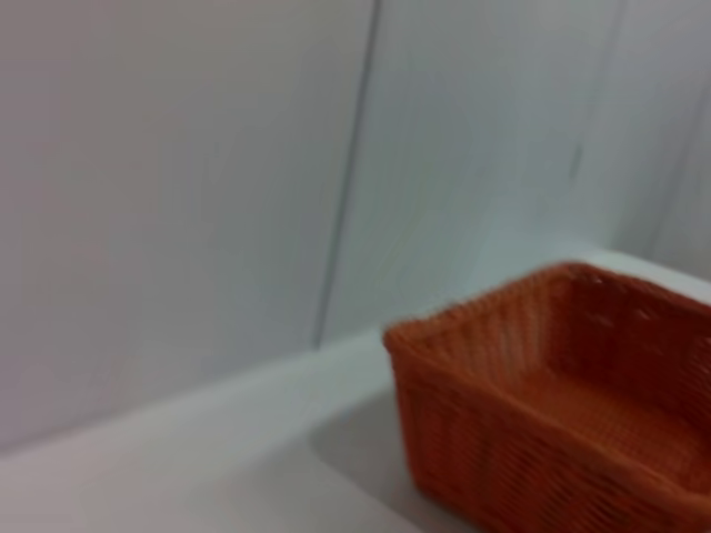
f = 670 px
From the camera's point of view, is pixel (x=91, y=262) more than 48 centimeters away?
no

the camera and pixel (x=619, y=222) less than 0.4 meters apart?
no

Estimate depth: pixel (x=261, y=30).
37.9 centimeters

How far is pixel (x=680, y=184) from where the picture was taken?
99.8 centimeters

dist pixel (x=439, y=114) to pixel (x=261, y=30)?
18.8 centimeters

